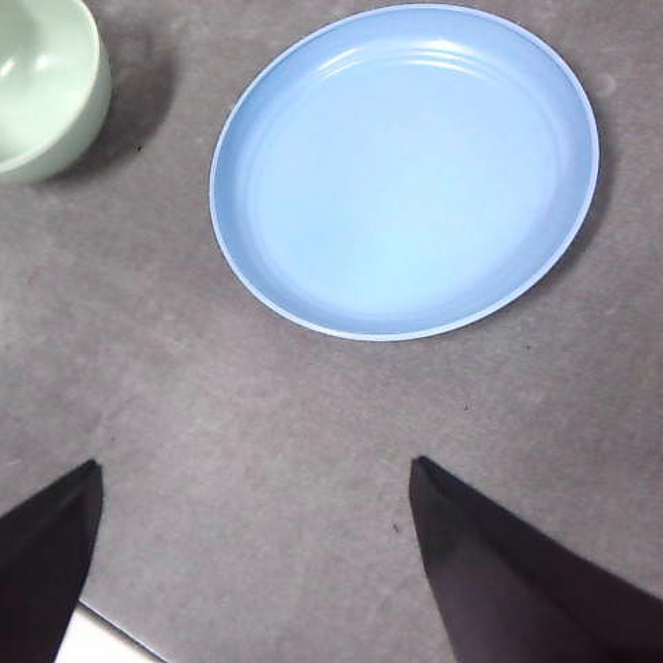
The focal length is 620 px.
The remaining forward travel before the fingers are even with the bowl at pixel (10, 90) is 37.2cm.
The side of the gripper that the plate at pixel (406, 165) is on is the right.
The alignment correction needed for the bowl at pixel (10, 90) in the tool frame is 17.3cm left and 7.0cm up.
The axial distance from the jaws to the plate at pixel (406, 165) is 26.1cm.
